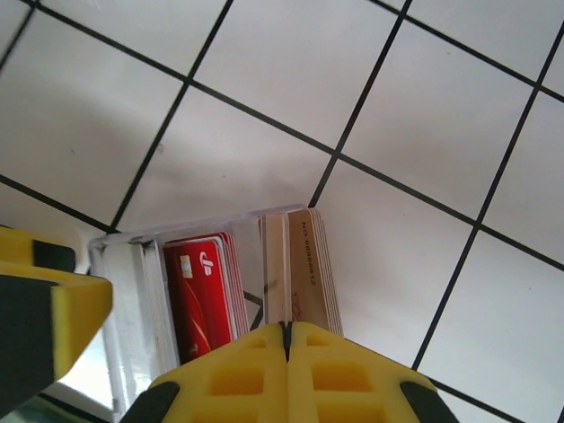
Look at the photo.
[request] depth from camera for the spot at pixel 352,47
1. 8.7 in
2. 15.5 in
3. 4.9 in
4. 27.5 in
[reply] 1.
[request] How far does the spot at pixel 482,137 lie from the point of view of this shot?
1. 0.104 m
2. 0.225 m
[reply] 2.
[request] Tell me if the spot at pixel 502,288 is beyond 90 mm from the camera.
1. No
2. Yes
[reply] 2.
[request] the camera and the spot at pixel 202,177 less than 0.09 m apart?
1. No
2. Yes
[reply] 1.
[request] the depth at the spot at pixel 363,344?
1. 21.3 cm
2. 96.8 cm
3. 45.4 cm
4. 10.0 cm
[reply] 1.
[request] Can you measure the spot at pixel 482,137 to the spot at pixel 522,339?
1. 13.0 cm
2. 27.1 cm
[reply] 1.
